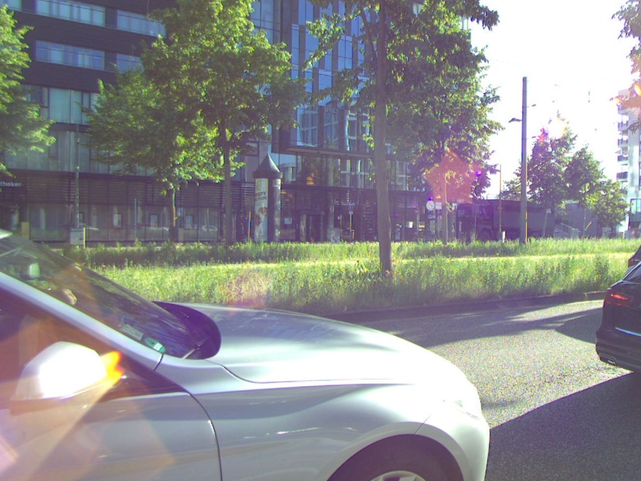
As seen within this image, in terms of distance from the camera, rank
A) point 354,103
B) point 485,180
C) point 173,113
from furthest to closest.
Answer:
point 485,180 → point 173,113 → point 354,103

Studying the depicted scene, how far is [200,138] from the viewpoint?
27.1 metres

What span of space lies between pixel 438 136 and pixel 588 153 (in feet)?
34.4

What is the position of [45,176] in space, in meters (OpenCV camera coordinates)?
(-19.75, -4.51, 39.75)

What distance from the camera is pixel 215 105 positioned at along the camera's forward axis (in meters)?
18.2

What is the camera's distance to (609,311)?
453 cm

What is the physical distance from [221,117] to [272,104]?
2.04 m

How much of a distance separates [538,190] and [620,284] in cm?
4197

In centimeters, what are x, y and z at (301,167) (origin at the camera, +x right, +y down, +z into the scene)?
(-206, -782, 5818)

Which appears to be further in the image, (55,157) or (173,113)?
(55,157)

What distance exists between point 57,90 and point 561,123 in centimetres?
3954

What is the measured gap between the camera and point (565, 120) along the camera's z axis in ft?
137

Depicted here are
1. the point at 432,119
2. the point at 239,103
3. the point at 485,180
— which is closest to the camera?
the point at 239,103

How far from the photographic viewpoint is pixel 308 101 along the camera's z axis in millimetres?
9092

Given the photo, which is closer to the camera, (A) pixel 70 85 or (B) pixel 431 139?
(B) pixel 431 139

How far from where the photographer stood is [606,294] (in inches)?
179

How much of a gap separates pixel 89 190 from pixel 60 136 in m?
4.18

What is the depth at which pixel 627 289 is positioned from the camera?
169 inches

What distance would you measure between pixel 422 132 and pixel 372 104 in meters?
12.7

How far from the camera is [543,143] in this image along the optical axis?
135 feet

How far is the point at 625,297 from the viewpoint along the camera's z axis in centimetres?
443

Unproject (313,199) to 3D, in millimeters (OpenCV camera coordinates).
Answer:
(-547, -3645, 47903)

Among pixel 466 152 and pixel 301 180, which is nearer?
pixel 466 152
